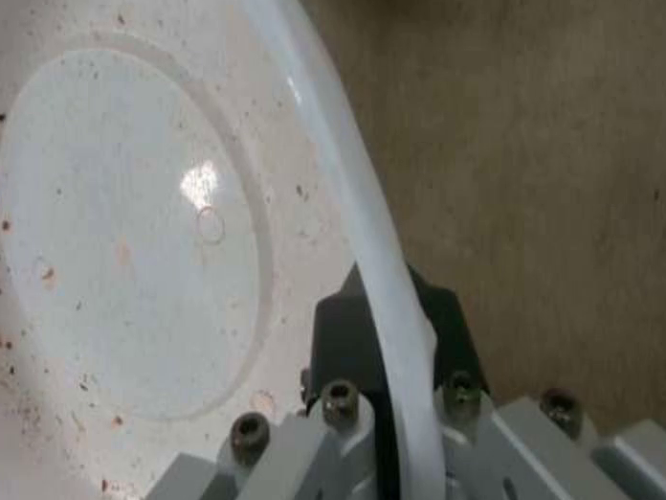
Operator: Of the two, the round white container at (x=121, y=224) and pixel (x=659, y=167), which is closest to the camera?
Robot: the round white container at (x=121, y=224)
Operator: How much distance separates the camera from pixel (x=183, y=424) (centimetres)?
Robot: 17.7 cm
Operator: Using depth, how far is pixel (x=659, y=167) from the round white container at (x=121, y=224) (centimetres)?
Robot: 75.8 cm
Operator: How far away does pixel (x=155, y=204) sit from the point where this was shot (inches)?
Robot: 6.2 in
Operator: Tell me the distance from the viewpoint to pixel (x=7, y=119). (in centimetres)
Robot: 16.5 cm
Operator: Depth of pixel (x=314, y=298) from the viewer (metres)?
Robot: 0.148 m
